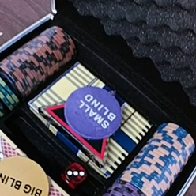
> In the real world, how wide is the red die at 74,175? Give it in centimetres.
Approx. 2cm.
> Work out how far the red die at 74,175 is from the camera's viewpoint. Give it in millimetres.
Approx. 212mm.
